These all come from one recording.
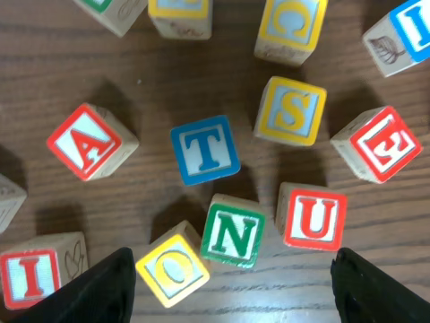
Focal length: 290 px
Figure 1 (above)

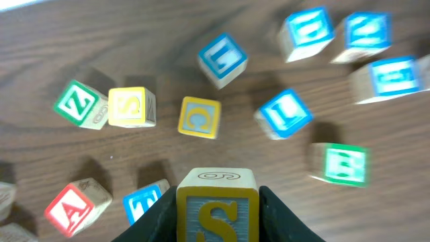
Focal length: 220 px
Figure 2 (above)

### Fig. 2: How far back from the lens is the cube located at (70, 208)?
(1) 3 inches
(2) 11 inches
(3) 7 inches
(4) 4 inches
(3)

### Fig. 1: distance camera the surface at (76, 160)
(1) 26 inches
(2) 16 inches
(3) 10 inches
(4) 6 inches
(4)

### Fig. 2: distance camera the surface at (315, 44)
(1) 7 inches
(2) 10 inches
(1)

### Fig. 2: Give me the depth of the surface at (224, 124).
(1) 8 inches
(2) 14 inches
(1)

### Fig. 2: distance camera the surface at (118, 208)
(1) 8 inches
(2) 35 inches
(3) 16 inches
(1)

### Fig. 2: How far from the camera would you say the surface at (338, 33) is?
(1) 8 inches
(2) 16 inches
(1)

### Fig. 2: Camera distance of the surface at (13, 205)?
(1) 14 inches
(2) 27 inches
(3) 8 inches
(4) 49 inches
(3)

